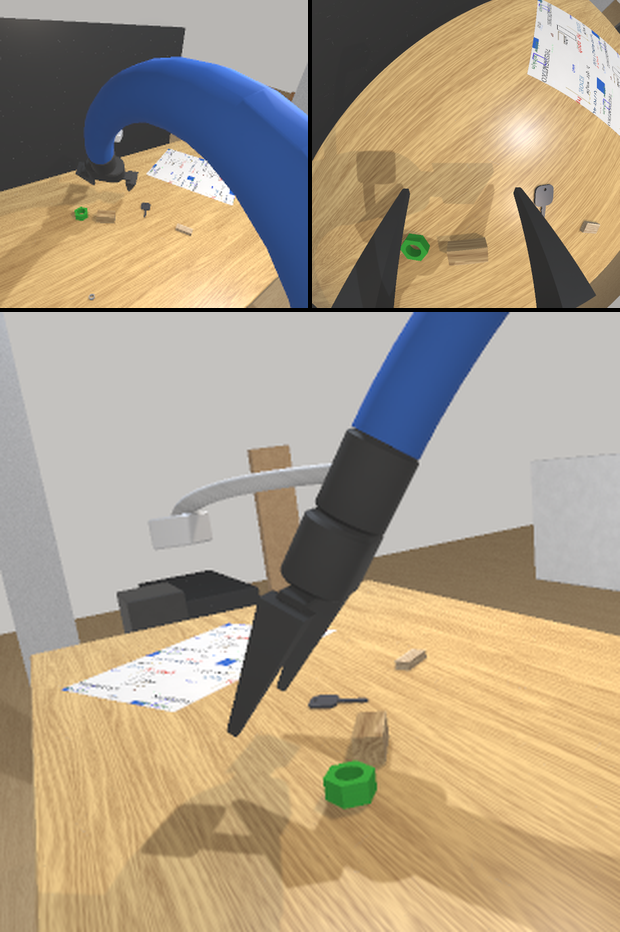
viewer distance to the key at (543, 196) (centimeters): 17.7
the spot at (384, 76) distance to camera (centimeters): 16.7
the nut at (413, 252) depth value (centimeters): 16.9
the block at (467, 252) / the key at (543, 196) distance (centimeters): 11.5
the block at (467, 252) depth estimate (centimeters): 15.6
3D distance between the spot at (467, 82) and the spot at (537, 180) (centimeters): 14.6
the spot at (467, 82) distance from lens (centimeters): 17.2
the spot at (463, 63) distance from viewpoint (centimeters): 17.1
